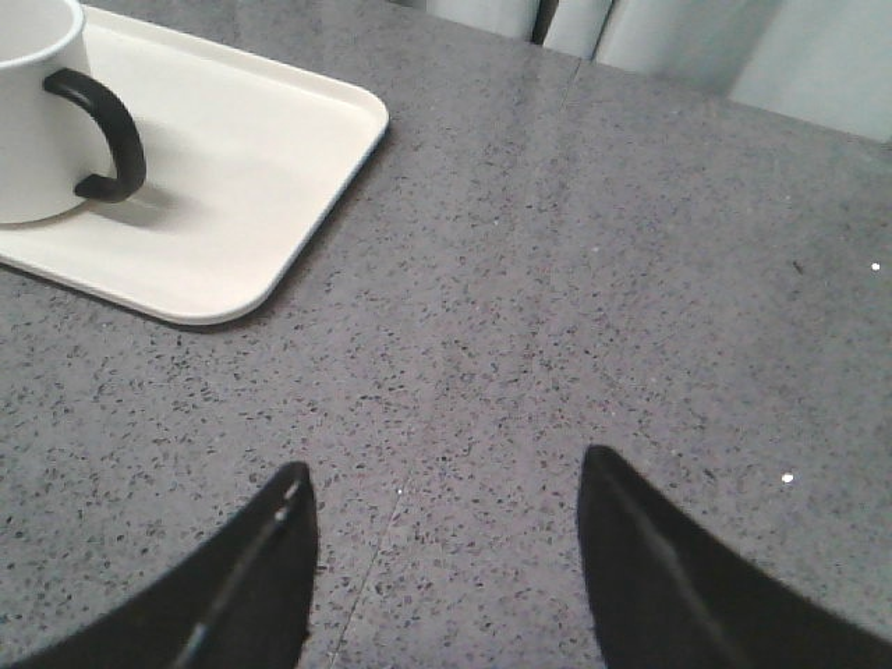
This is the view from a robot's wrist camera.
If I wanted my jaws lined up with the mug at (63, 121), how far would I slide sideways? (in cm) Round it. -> left by 17
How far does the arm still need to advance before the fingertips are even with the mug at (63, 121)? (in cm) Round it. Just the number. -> 22
